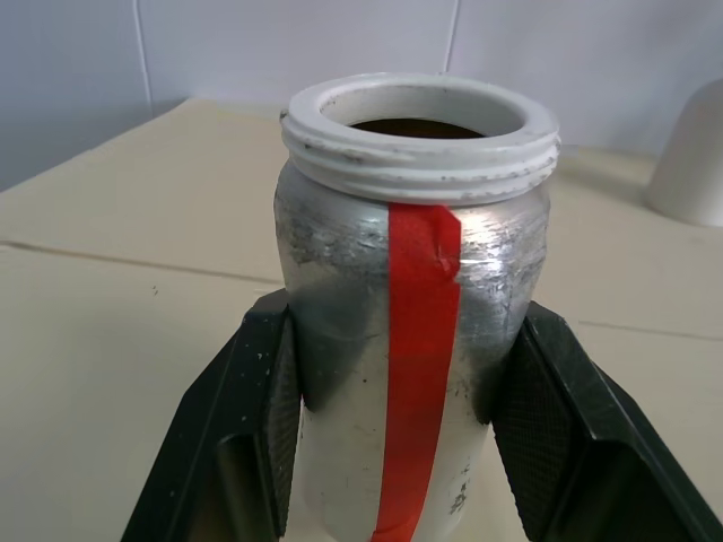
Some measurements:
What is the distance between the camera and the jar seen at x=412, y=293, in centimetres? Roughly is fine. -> 6 cm
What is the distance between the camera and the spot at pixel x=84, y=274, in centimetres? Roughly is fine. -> 22 cm
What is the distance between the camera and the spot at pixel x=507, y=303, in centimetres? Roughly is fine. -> 6 cm
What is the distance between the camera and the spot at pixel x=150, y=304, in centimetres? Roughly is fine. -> 20 cm
